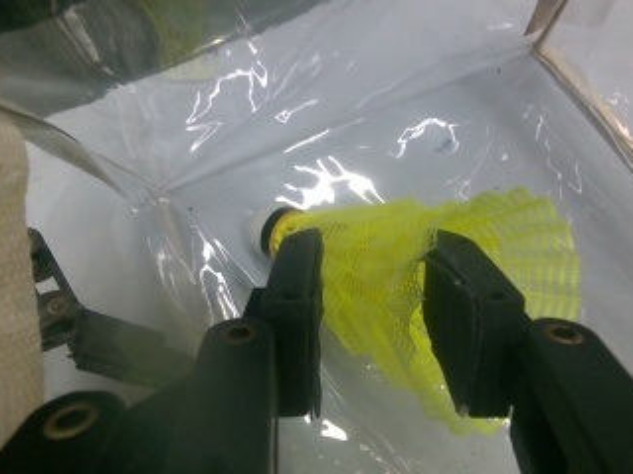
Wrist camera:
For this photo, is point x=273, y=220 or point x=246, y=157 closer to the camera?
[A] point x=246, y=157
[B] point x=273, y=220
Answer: B
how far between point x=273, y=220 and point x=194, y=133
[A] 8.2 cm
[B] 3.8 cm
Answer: A
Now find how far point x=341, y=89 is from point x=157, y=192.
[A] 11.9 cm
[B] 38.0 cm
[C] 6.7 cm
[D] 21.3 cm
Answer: A
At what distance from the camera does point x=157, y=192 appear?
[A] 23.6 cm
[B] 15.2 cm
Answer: A
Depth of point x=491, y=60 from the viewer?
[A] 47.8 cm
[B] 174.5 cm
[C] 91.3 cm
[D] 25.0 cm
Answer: D
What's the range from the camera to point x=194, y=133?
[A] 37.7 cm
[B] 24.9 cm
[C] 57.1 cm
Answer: B
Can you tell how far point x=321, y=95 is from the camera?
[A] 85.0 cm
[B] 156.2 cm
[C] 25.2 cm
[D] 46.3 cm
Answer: C
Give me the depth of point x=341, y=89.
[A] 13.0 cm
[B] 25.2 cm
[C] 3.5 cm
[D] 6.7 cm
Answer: B
